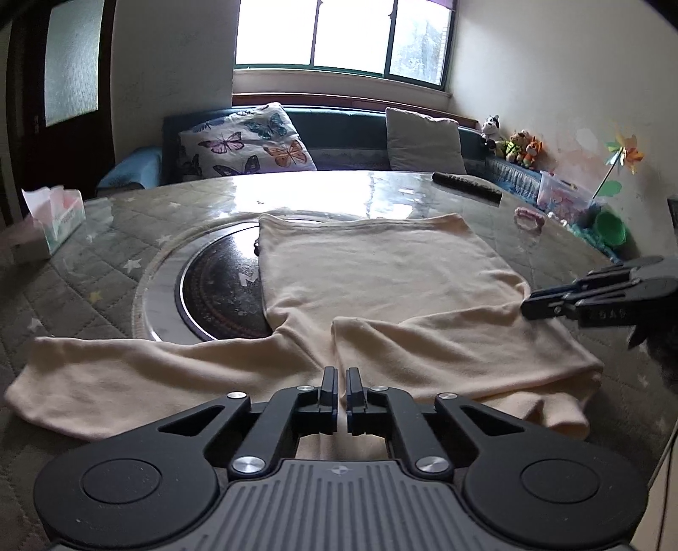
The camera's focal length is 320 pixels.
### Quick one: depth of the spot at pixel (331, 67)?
2.20 m

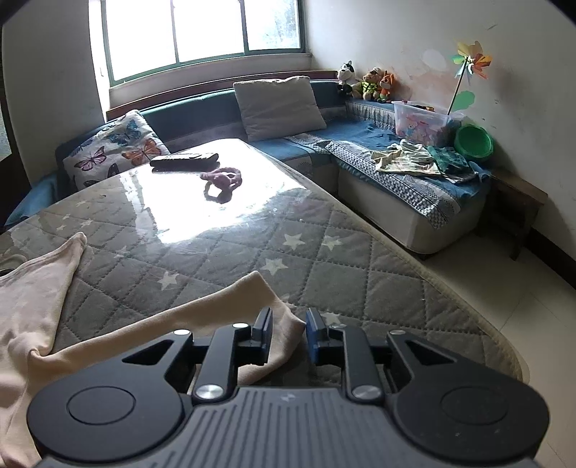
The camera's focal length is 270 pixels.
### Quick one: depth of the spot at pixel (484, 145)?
1.13 m

